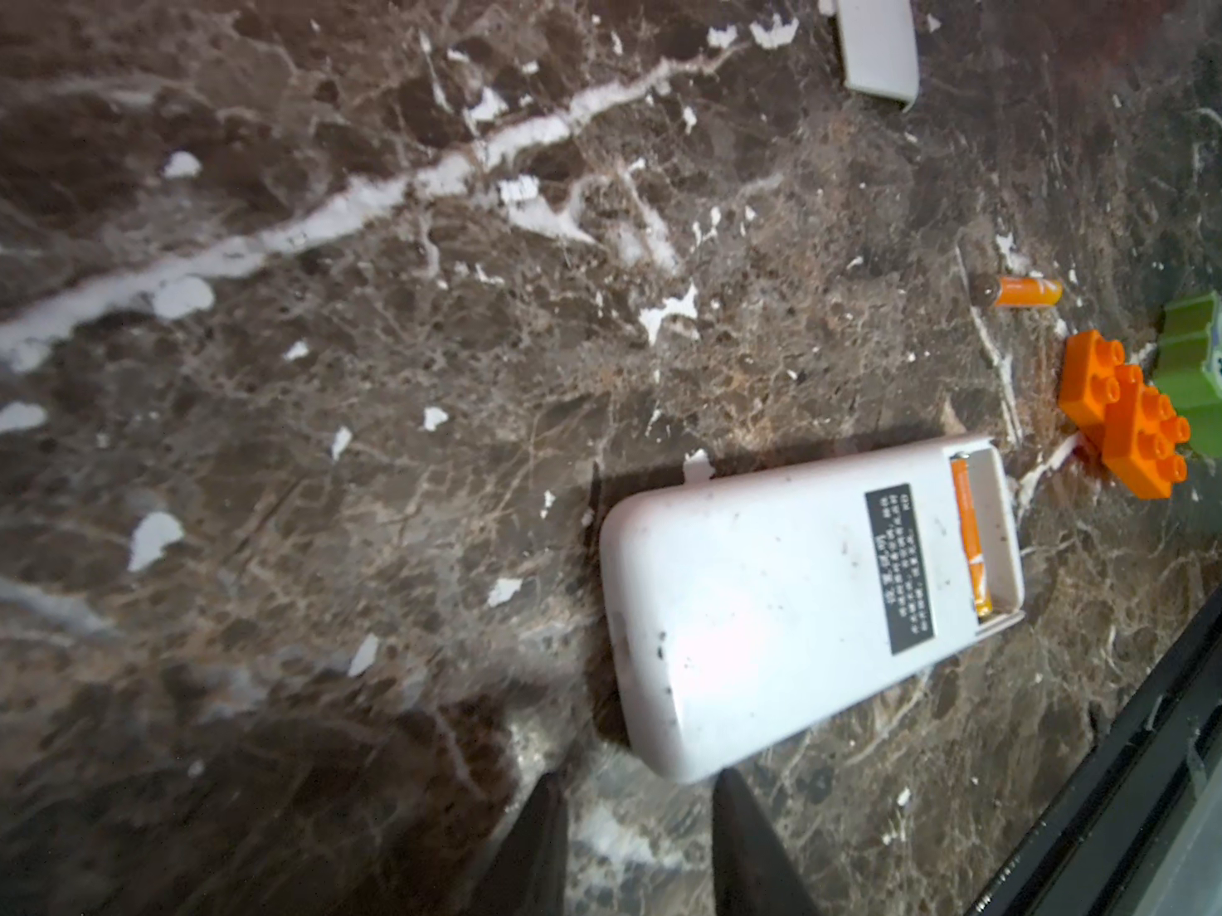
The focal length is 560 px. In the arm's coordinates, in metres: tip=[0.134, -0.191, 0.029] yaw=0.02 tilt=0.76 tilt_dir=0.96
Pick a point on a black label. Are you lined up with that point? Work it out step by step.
Black label: at (898, 551)
Spot straight below the gripper: (575, 764)
Error right in the picture ≈ 0.077 m
Error up in the picture ≈ 0.039 m
Picture right, in the arm's axes = (cos(yaw), sin(yaw)) = (cos(0.02), sin(0.02)) = (1.000, 0.020)
Picture up, in the arm's axes = (-sin(yaw), cos(yaw)) = (-0.020, 1.000)
Move = error right × picture right + error up × picture up = 0.077 × (1.000, 0.020) + 0.039 × (-0.020, 1.000) = (0.076, 0.041) m
Target = tip + move = (0.134, -0.191) + (0.076, 0.041) = (0.210, -0.150) m
Length of the move = √(0.076² + 0.041²) = 0.086 m
Lined up (within 0.02 m)? 0.086 ≥ 0.02, so no
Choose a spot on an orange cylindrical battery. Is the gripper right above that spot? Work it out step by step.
Orange cylindrical battery: at (1003, 292)
Spot straight below the gripper: (575, 764)
Error right in the picture ≈ 0.166 m
Error up in the picture ≈ 0.127 m
Picture right, in the arm's axes = (cos(yaw), sin(yaw)) = (cos(0.02), sin(0.02)) = (1.000, 0.020)
Picture up, in the arm's axes = (-sin(yaw), cos(yaw)) = (-0.020, 1.000)
Move = error right × picture right + error up × picture up = 0.166 × (1.000, 0.020) + 0.127 × (-0.020, 1.000) = (0.163, 0.130) m
Target = tip + move = (0.134, -0.191) + (0.163, 0.130) = (0.297, -0.061) m
Length of the move = √(0.163² + 0.130²) = 0.208 m
Lined up (within 0.02 m)? 0.208 ≥ 0.02, so no
